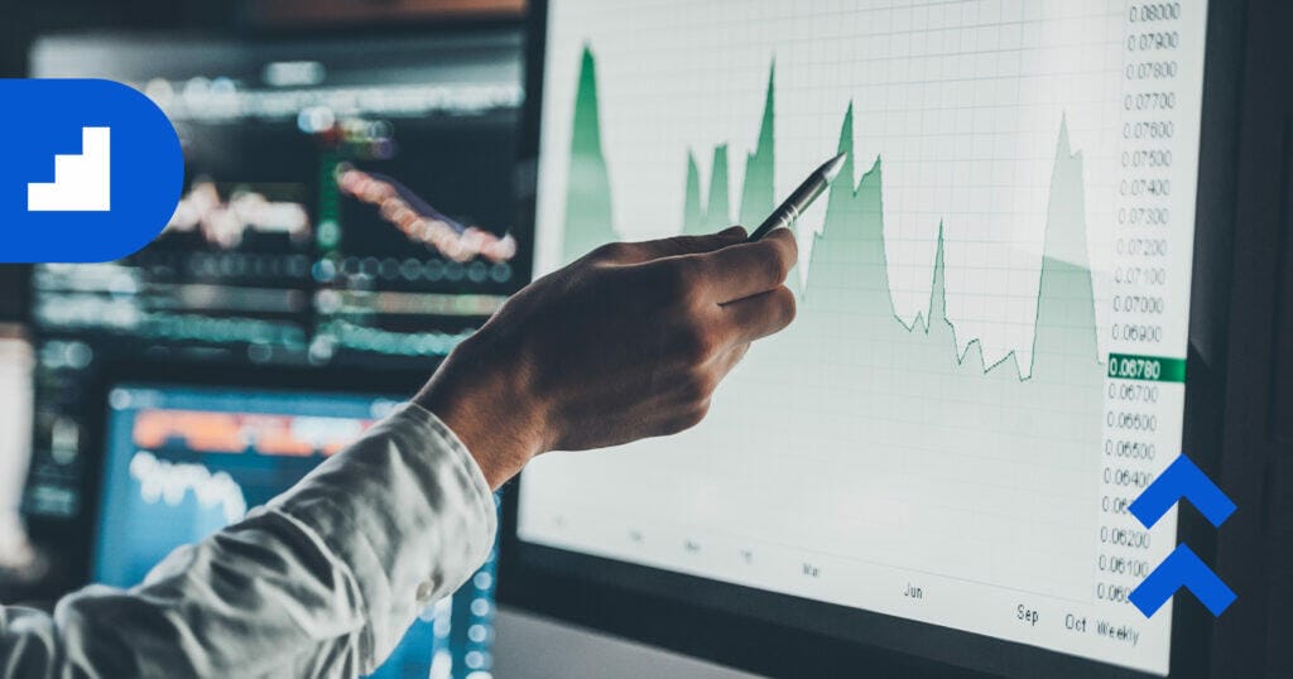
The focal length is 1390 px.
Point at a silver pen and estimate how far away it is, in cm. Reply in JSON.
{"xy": [801, 198], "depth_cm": 65.0}
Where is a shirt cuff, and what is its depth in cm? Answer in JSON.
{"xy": [399, 518], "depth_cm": 58.2}
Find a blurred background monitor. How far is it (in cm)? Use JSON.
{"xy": [283, 227], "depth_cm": 131.8}
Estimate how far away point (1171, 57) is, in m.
0.571
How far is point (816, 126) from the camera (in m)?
0.672
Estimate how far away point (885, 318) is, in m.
0.642
